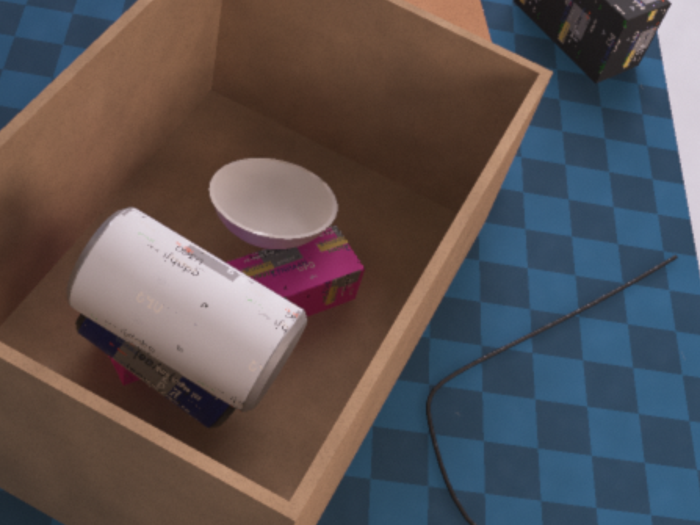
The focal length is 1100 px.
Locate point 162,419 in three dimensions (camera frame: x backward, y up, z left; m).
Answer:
(-0.731, -0.104, 0.125)

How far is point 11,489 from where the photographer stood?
26.74 inches

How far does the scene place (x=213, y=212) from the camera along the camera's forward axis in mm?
840

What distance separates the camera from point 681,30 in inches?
99.62

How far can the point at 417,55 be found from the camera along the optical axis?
2.589 feet

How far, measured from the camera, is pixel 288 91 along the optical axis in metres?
0.875

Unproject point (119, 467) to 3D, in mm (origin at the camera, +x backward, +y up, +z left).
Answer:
(-579, -108, 121)

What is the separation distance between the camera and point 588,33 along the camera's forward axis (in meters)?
0.996

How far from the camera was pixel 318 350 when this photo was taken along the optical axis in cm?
78.4

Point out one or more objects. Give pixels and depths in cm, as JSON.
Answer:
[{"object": "bowl", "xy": [271, 202], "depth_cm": 80.8}, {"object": "can", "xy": [185, 307], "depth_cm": 58.7}, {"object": "box", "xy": [591, 2], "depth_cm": 97.8}]

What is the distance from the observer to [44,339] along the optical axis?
0.749 m
